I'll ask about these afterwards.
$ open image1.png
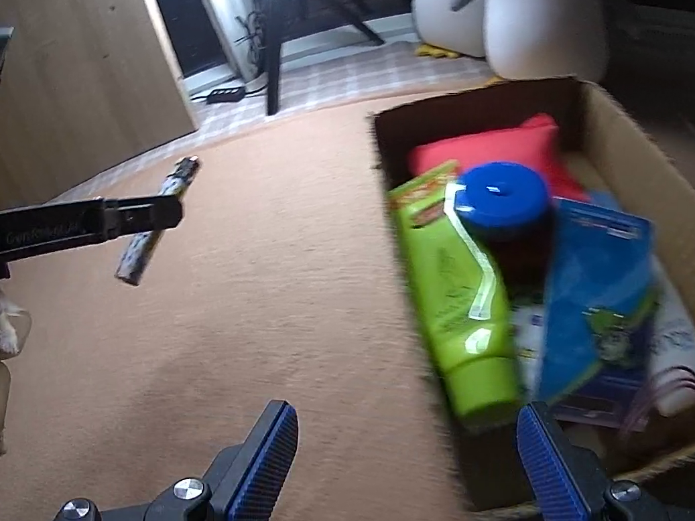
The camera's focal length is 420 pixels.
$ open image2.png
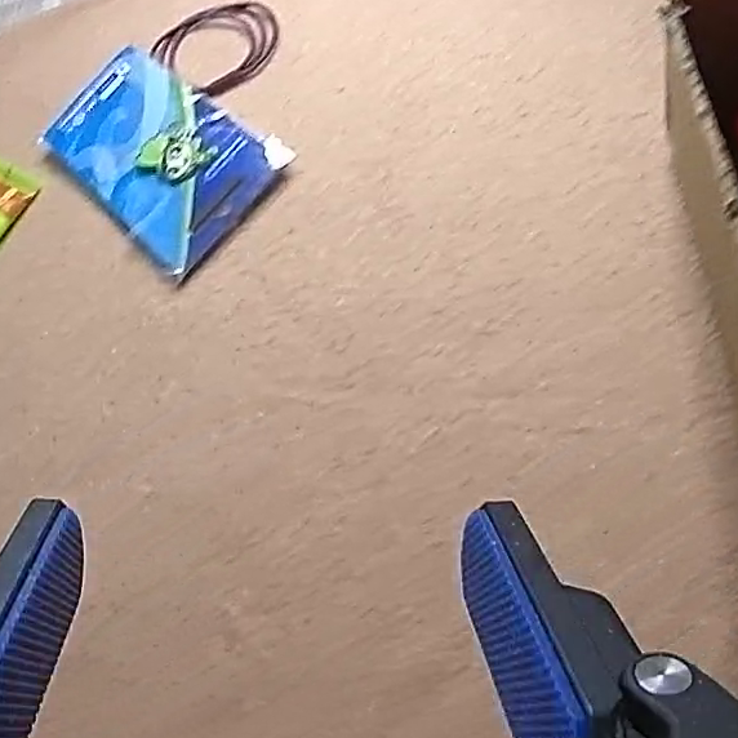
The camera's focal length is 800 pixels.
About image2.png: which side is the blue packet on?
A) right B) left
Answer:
B)
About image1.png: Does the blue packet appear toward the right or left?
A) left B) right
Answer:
B)
